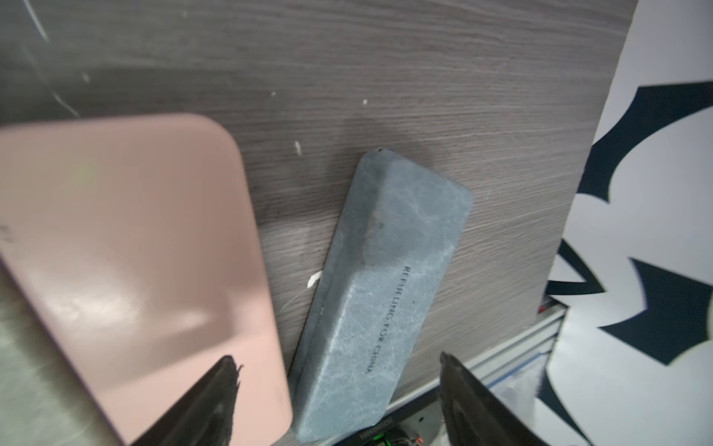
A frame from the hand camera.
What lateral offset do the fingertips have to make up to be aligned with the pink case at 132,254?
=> Left: 6.4 cm.
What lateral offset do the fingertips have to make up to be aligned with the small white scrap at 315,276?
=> Left: 1.9 cm.
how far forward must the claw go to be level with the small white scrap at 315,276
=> 5.5 cm.
